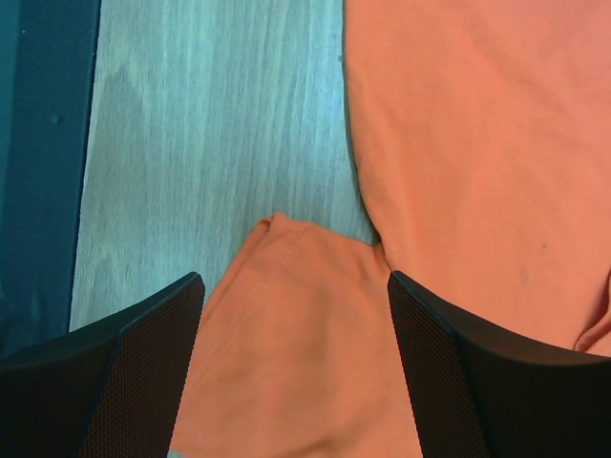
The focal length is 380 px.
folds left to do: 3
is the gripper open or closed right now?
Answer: open
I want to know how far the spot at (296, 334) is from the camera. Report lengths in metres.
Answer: 0.227 m.
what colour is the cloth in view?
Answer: The cloth is orange.
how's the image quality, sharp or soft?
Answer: a bit soft and grainy
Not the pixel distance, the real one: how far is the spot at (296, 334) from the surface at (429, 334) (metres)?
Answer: 0.136 m.
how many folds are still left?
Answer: 3 folds
